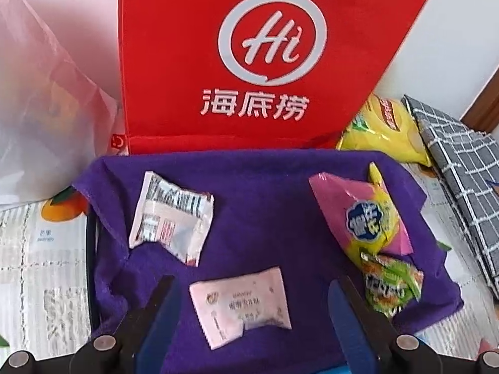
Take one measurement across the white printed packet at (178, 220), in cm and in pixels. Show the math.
Real size ≈ 6.6 cm
Edge pixels: (135, 208), (209, 230)
Size in the image = √((209 − 135)² + (230 − 208)²) = 77 px
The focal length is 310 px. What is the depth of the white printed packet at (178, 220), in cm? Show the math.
Distance = focal length × real size / size in the image = 310 × 6.6 / 77 = 26.6 cm
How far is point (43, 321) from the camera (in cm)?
19.4
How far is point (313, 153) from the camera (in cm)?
32.0
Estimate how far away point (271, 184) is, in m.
0.322
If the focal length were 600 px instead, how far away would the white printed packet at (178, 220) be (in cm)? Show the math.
Distance = focal length × real size / size in the image = 600 × 6.6 / 77 = 51.4 cm
